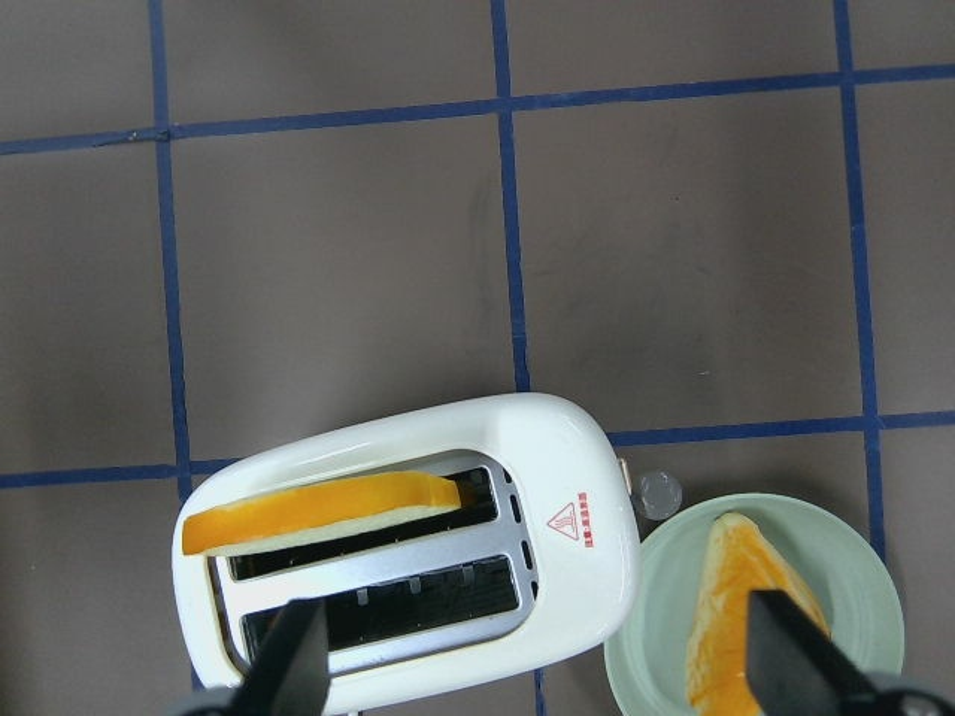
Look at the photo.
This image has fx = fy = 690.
[request] Project the fingertip-to-toaster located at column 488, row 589 vector onto the approach axis: how long is it?
[reply] 17.2cm
[request] Sideways move to line up with the toaster, please.
[reply] 0.9cm left
